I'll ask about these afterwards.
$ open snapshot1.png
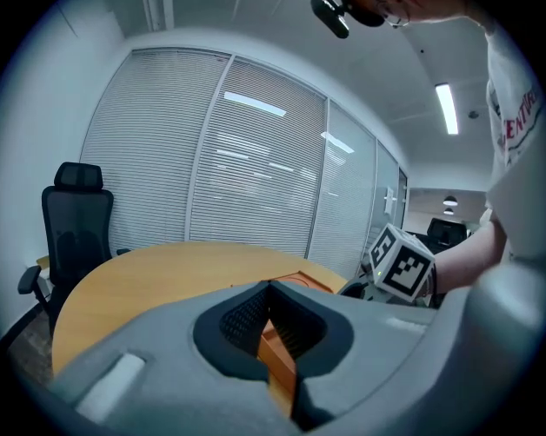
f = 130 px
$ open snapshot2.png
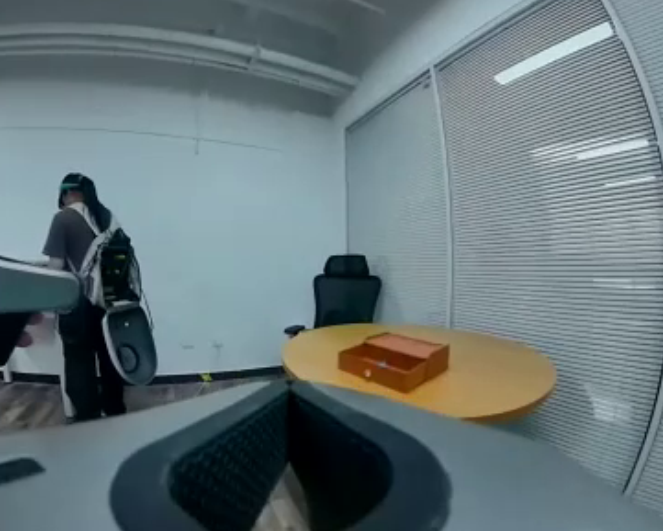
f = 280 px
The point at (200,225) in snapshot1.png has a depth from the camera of 34.9 inches.
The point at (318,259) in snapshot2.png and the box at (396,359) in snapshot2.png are 76.7 inches apart.
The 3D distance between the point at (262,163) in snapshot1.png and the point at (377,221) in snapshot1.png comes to 79.2 inches.
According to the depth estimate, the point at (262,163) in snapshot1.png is 39.4 inches from the camera.
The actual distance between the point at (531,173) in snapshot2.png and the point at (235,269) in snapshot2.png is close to 88.0 inches.
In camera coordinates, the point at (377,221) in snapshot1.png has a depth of 70.6 inches.
